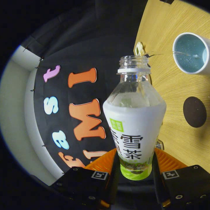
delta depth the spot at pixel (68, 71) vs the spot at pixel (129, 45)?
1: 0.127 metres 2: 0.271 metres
1: 0.127 metres
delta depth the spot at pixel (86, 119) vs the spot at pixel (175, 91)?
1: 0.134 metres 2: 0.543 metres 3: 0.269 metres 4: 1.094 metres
2: 0.543 metres
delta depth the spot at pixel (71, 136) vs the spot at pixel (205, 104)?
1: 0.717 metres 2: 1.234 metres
1: 0.717 metres
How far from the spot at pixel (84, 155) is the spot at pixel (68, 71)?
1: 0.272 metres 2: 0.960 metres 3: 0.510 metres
2: 0.960 metres
